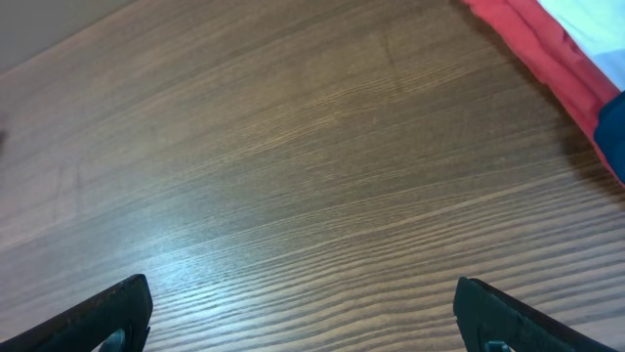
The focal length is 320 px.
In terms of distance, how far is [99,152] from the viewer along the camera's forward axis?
0.44m

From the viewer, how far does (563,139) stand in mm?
264

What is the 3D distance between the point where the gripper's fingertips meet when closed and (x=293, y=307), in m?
0.21

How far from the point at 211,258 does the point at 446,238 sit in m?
0.23

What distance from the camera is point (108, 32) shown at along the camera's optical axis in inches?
21.29

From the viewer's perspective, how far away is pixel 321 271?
0.29 m

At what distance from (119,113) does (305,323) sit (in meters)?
0.39

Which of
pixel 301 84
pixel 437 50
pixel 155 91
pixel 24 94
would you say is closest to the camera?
pixel 437 50

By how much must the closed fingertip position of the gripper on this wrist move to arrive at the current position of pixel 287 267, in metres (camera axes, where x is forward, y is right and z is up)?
(0.206, -0.021, -0.053)

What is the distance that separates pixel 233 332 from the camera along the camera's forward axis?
0.969ft

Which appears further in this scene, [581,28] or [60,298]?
[60,298]

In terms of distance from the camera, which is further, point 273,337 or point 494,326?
point 273,337

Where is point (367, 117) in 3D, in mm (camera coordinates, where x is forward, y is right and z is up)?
(328, 60, 59)

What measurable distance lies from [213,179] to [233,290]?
126 millimetres

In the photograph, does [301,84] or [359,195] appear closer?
[359,195]

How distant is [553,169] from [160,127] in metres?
0.43

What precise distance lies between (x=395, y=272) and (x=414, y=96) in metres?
0.17

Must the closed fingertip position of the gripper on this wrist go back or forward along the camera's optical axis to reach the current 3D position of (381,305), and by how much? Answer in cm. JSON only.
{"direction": "forward", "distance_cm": 17.0}

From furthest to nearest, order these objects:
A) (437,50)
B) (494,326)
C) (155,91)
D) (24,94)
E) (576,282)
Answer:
(24,94) > (155,91) > (437,50) > (576,282) > (494,326)

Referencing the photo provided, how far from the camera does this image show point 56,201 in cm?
43.5

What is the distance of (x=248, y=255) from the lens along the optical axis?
317 millimetres

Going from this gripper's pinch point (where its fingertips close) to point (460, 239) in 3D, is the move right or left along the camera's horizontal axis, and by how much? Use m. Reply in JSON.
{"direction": "right", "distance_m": 0.126}

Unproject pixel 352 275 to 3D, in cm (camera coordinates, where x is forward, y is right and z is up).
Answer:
(28.0, 3.8, -8.9)

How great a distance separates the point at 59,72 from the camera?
54.9 centimetres

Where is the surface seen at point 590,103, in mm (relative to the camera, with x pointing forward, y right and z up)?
(253, 226, 58)

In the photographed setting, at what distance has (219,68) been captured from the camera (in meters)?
0.42

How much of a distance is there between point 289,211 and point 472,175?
0.17m
